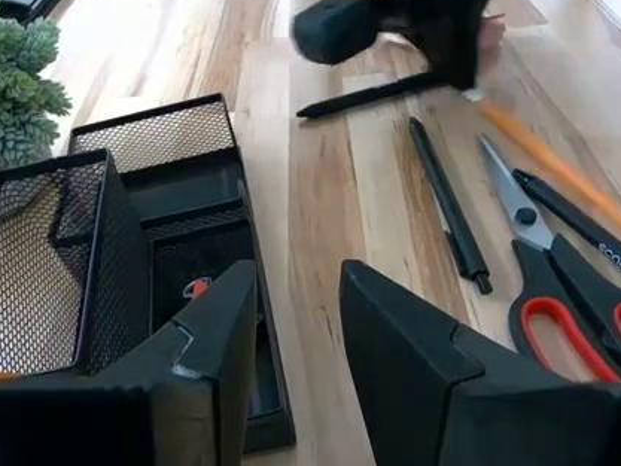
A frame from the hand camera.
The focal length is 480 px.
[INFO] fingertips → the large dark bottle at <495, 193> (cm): Not visible
